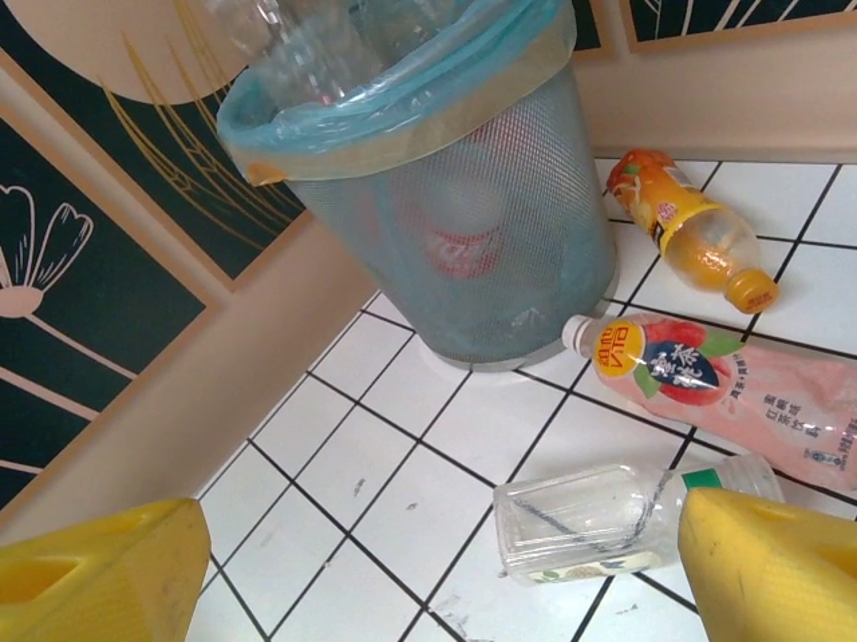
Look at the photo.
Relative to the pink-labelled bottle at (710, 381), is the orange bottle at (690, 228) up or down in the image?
up
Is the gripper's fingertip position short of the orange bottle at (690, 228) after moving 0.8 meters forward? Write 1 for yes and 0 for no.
0
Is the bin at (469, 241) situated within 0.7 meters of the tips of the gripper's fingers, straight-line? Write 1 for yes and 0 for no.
1
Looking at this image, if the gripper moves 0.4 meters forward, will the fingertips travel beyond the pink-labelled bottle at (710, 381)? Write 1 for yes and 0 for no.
1
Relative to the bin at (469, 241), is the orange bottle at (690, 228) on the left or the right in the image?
right
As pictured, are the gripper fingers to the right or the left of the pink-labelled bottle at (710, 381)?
left
